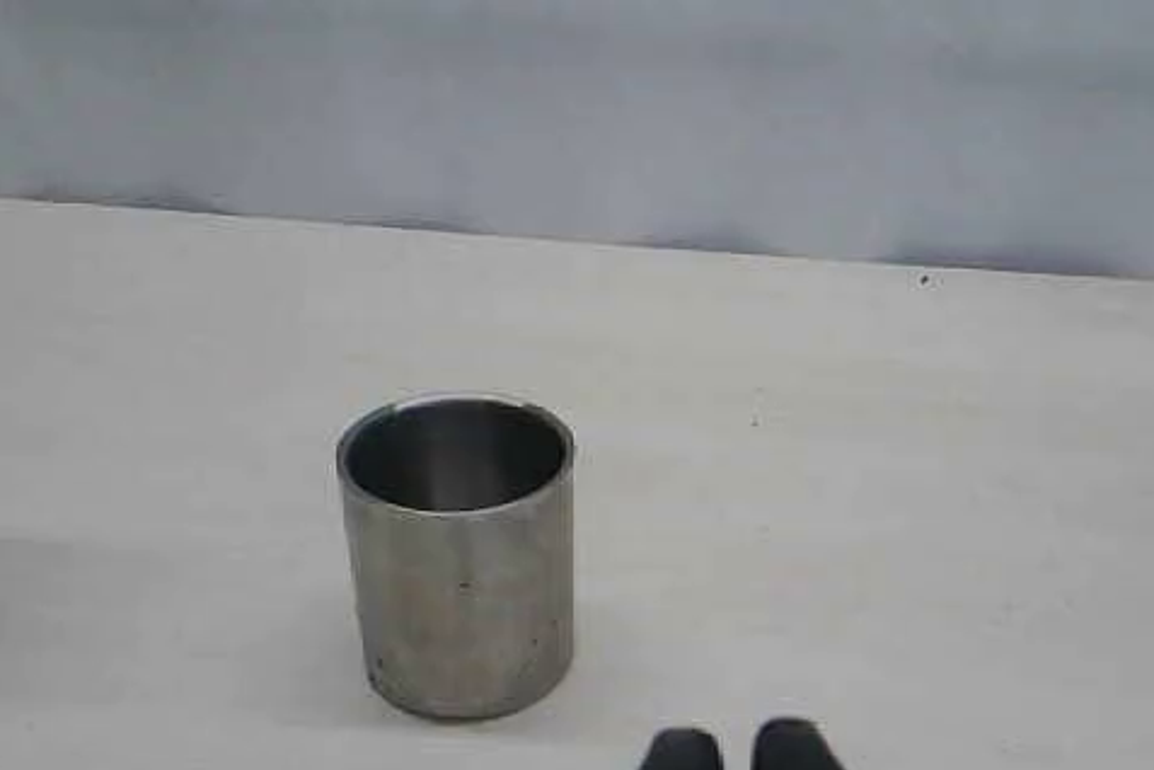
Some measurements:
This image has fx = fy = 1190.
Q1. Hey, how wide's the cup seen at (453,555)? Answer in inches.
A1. 2.6

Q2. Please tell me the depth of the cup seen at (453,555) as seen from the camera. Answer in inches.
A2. 13.1

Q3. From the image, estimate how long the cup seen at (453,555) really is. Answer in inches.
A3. 4.0

